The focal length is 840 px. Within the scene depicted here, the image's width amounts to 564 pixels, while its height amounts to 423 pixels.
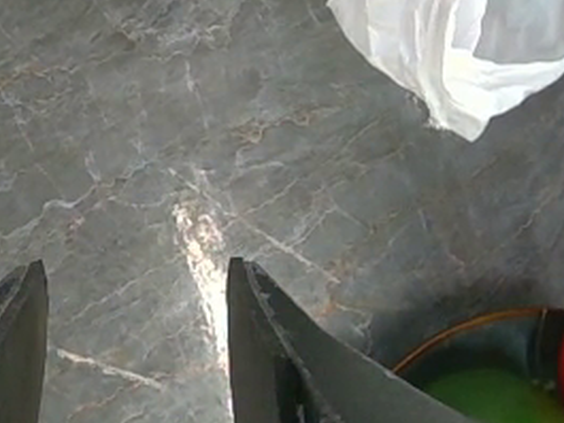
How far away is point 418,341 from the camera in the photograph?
0.396 m

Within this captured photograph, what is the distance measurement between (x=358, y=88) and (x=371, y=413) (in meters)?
0.298

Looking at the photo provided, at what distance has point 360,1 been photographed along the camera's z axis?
0.201 m

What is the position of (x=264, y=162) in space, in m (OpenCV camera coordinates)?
(-0.008, -0.021, 0.360)

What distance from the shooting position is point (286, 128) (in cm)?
36.3

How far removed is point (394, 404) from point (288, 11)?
0.288 m

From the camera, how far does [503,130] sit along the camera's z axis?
407 mm

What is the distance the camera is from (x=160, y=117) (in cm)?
34.1

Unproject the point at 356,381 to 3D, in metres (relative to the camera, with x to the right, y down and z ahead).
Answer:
(0.008, 0.019, 0.097)

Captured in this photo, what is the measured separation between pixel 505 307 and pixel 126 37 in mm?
218

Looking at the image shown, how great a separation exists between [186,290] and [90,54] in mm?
106

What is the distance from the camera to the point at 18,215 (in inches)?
12.59

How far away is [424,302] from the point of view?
39.6 centimetres

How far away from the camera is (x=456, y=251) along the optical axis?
40.1cm

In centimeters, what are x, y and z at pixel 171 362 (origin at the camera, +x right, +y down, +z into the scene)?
(-4.7, 6.3, 35.0)

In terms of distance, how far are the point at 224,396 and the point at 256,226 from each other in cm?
7.4

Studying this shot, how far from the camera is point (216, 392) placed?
35.9 cm

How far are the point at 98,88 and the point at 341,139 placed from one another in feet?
0.361
